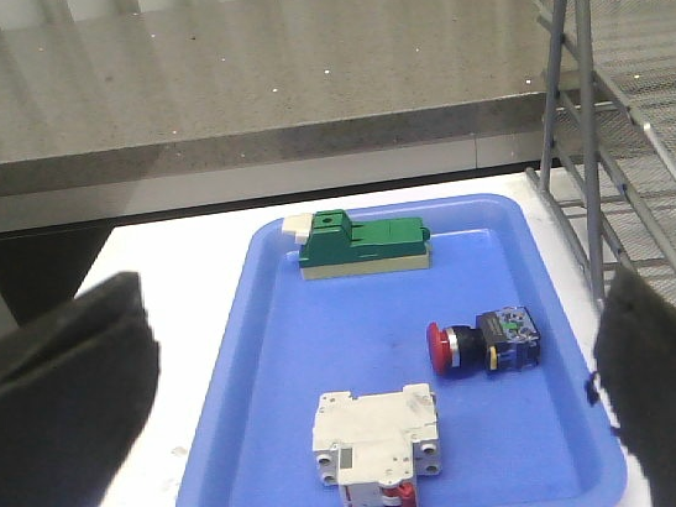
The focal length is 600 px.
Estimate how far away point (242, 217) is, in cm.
67.0
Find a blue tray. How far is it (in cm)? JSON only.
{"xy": [524, 442], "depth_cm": 38.8}
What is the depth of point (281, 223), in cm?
59.0
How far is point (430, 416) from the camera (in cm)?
37.2
